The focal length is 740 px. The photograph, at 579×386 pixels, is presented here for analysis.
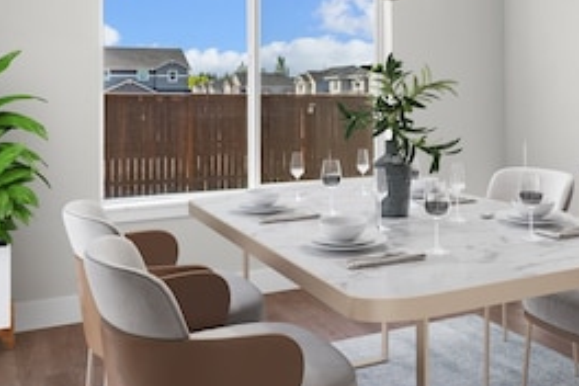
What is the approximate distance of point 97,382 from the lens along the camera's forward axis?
3.35m

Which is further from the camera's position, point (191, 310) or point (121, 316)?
point (191, 310)

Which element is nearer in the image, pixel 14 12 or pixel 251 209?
pixel 251 209

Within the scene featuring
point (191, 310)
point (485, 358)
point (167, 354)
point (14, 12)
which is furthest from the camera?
point (14, 12)

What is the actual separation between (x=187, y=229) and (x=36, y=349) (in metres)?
1.01

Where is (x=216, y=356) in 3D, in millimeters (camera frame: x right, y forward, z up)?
(-142, 1639, -336)

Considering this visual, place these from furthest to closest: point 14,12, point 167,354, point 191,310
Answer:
point 14,12 > point 191,310 > point 167,354

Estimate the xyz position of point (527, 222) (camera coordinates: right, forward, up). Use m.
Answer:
(0.77, 2.32, -0.10)

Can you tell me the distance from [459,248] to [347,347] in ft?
5.61

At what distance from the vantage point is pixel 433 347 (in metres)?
3.50

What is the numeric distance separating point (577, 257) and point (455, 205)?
0.81 metres

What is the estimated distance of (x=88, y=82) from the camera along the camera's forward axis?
4196 millimetres

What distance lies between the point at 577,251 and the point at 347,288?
0.70 metres

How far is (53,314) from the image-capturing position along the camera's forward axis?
4231 millimetres

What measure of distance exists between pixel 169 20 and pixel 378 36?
1363 mm

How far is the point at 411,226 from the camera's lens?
239 cm

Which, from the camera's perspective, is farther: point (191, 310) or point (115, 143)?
point (115, 143)

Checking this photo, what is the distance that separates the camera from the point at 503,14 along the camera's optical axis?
508 centimetres

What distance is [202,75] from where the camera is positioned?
4551 mm

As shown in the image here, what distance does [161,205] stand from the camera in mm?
4414

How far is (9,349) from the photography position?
388 centimetres

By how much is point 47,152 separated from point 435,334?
2231 mm

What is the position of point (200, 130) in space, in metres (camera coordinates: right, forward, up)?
(-0.51, 4.60, 0.39)
